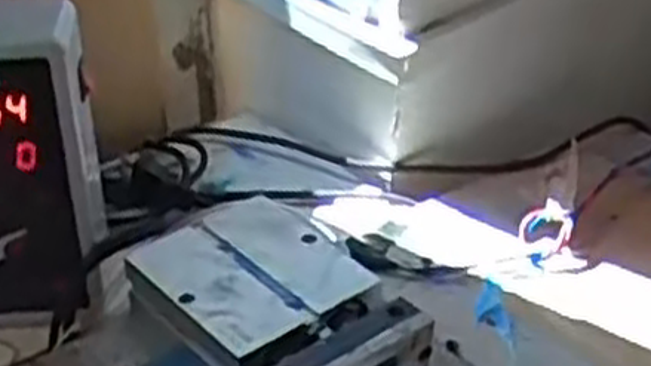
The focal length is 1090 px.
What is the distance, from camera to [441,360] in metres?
0.59

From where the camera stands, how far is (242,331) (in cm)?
54.9

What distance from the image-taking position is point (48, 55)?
55.3 cm

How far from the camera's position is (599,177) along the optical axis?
0.72 m

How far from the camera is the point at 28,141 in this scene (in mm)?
569

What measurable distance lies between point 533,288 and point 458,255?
5.0 cm

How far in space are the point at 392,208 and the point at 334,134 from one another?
91mm

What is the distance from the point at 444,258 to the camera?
0.67 m

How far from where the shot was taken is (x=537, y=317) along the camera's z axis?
0.62 meters

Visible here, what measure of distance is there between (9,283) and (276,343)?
167 mm

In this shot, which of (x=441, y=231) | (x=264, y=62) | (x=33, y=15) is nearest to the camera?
(x=33, y=15)

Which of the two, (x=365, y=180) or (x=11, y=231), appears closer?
(x=11, y=231)

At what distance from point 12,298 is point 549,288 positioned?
0.32m

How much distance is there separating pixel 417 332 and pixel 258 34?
1.092ft

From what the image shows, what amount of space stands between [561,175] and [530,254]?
0.06m

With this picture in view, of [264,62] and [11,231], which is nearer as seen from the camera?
[11,231]

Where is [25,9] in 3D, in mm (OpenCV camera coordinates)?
(-155, -90, 576)

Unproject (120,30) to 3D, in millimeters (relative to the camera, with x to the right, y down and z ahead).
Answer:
(-142, -106, 768)

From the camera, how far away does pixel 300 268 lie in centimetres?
59.1

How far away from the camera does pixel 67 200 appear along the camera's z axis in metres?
0.59

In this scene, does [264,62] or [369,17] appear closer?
[369,17]

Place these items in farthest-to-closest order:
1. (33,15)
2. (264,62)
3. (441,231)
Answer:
(264,62) → (441,231) → (33,15)

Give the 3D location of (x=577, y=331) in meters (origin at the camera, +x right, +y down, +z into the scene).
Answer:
(0.144, 0.085, 0.613)
